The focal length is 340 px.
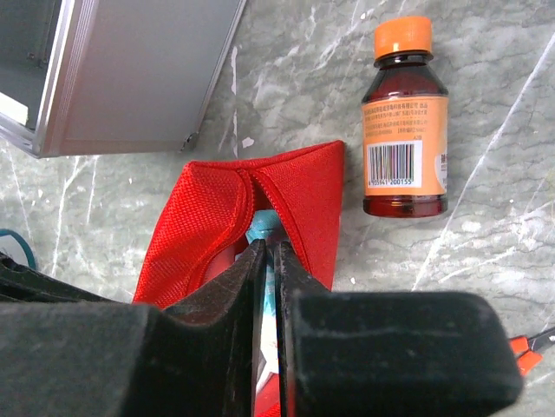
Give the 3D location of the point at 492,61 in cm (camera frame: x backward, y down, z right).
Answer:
(-18.6, -8.0, 11.5)

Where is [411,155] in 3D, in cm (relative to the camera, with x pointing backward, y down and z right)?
(-16.7, -2.5, 6.3)

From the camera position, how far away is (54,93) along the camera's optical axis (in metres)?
0.130

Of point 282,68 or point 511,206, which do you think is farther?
point 282,68

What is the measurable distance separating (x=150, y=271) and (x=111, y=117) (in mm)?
79

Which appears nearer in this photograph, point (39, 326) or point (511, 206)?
point (39, 326)

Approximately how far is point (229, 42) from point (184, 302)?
0.193 m

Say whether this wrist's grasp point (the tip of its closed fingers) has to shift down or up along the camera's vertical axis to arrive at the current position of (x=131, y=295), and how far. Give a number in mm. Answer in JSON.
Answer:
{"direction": "down", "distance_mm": 60}

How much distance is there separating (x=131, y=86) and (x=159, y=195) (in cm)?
11.5

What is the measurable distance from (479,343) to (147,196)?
0.882 ft

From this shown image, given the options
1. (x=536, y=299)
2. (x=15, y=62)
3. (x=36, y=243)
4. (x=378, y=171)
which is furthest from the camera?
(x=36, y=243)

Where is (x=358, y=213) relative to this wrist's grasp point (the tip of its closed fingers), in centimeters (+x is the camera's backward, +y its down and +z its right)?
(-7.2, -1.2, 5.2)

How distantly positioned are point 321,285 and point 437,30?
0.570 feet

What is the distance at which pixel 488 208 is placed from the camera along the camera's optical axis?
0.199 metres

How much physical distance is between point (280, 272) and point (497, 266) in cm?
16.2

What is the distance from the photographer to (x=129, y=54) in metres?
0.153

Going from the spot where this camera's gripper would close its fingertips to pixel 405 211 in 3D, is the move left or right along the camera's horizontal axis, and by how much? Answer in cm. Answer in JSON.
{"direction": "right", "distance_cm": 6.5}

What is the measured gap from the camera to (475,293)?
209mm

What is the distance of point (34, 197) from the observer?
304 mm

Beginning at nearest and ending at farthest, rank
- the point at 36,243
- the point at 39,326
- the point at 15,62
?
the point at 39,326 → the point at 15,62 → the point at 36,243

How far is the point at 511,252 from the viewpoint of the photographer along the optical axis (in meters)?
0.199

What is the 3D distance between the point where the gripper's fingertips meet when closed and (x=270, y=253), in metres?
0.010

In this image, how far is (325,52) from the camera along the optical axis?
8.31 inches

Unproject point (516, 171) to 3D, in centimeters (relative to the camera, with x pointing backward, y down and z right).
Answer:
(-19.2, -2.0, 13.2)

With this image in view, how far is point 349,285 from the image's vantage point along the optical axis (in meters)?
0.232

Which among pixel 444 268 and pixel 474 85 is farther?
pixel 444 268

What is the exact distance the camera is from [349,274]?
0.756ft
